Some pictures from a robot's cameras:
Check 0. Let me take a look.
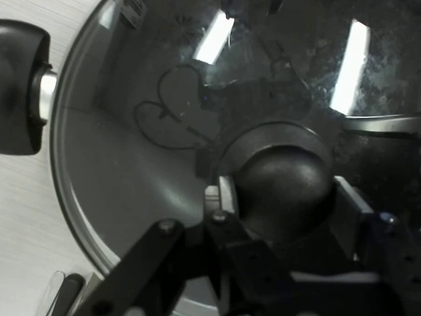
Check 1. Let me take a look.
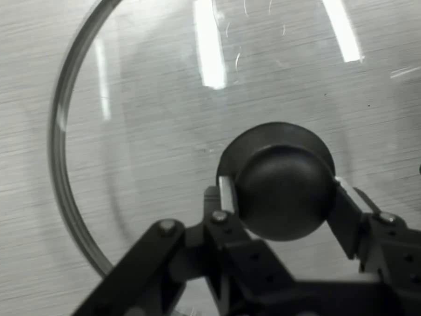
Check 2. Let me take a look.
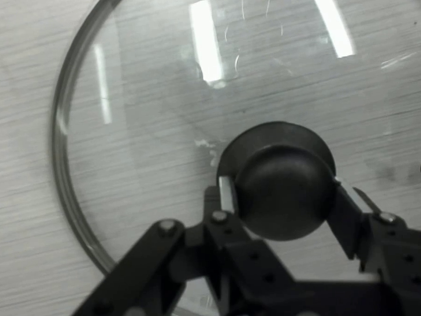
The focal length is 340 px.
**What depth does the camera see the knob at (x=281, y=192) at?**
148 millimeters.

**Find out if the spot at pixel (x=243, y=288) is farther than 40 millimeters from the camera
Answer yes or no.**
Yes.

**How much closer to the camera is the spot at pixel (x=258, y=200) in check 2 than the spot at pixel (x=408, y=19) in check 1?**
93 millimeters.

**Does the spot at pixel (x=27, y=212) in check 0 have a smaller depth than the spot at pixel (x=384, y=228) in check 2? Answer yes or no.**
No.

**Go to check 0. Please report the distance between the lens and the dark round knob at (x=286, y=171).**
148 millimeters.

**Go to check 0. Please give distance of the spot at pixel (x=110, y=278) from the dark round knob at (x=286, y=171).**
85 millimeters.

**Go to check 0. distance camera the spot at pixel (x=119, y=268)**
98 millimeters.

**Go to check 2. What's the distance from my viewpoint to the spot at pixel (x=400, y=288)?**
84 millimeters.

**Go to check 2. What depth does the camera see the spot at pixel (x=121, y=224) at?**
221 millimeters.

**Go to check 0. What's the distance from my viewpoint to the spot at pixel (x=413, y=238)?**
113 millimeters.

